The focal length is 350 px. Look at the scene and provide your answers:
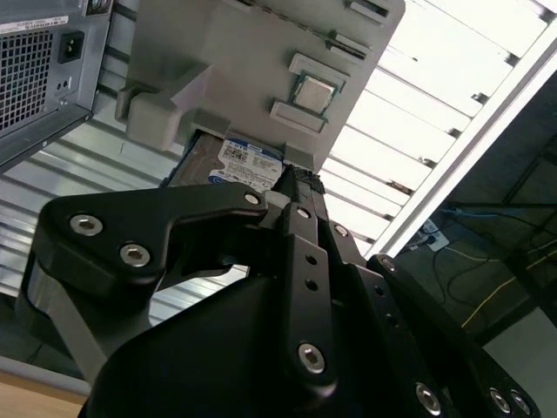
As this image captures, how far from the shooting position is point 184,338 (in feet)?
0.21

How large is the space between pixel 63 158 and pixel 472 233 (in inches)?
57.35

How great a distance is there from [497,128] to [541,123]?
1.07m

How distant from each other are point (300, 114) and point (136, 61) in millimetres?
167

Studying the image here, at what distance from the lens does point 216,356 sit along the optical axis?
63 mm

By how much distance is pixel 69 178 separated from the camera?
0.41 meters

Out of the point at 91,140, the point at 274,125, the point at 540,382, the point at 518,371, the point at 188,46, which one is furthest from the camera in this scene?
the point at 518,371

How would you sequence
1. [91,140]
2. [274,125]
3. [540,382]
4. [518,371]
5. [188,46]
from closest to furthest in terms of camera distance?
[188,46], [274,125], [91,140], [540,382], [518,371]

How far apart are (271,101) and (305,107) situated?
0.03 meters

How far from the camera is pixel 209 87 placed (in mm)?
339

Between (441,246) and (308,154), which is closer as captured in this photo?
(308,154)

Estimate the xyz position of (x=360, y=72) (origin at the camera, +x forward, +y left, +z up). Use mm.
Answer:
(325, -79, 127)

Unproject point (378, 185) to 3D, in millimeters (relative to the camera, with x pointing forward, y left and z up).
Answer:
(398, -117, 25)

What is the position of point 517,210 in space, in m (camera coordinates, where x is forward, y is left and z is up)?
(1.326, -0.934, -0.011)

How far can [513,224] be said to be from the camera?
1363 millimetres

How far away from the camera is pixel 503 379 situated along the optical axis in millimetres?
84

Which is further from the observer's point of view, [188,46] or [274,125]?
[274,125]

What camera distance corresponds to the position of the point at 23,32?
23.1 cm

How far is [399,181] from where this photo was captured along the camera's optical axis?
39.4 centimetres

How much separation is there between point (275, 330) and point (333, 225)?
65 mm

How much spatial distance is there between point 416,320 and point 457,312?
182.4cm

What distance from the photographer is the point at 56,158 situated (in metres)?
0.40

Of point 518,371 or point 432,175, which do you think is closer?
point 432,175
